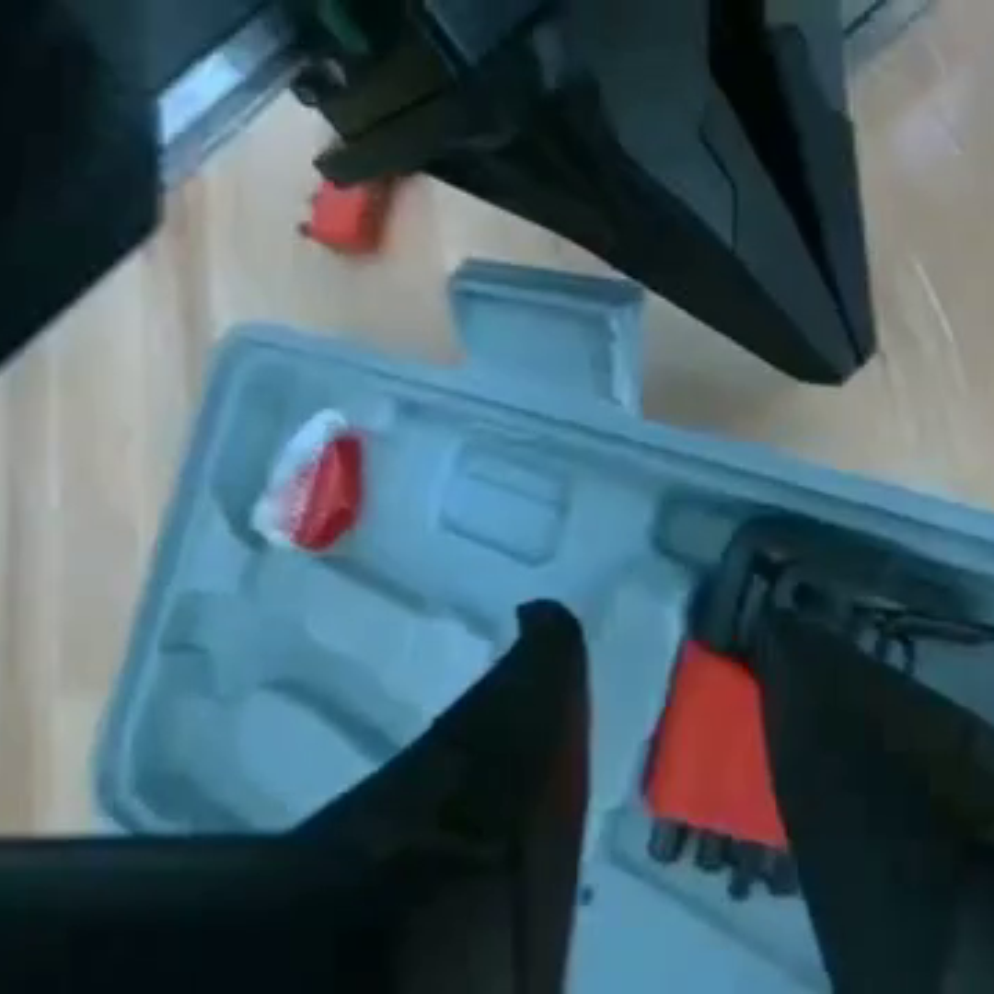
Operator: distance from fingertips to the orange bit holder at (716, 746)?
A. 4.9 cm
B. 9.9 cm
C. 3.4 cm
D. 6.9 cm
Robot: C
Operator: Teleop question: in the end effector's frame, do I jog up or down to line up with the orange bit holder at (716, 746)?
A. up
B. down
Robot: B
